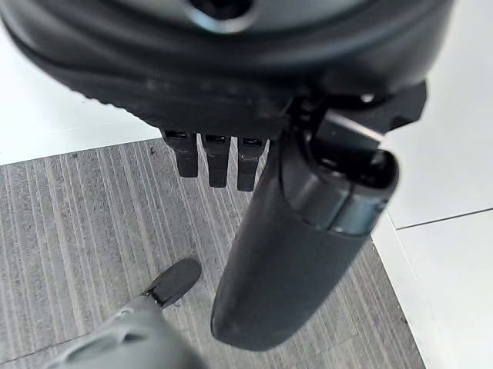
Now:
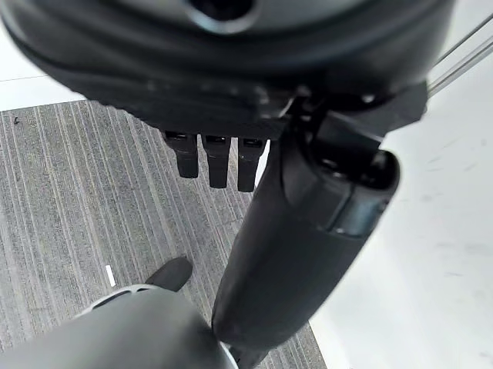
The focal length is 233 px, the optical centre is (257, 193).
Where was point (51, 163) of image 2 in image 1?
[183, 190]
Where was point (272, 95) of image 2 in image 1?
on the gripper
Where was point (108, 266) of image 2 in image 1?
hidden
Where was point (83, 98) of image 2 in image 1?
hidden
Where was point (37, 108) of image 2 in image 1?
hidden
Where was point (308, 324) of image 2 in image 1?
[419, 357]
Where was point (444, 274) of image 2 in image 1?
out of view
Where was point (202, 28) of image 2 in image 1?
on the gripper
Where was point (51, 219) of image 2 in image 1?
[187, 243]
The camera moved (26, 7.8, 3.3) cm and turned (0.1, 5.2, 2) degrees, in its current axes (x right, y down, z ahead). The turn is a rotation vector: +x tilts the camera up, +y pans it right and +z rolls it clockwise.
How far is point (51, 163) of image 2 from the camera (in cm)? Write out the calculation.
Same point in image 1: (183, 190)
Lens distortion: small
Without the rotation = (183, 190) rotated by (-0.1, -5.2, -2) degrees = (159, 193)
Disparity in x = 159 - 51 = 108 px
Pixels from centre = 159 - 257 = -98 px
Depth = (focal length · move right - pixels from centre · move ahead) / disparity = (233 · 26 - (-98) · 3.3) / 108 = (6058 - (-323.4)) / 108 = 6381.4 / 108 = 59.1 cm
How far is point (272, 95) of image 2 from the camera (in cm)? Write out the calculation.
Same point in image 1: it moves with the camera, so can't triangulate
Depth by eye ≈ 5.2 cm
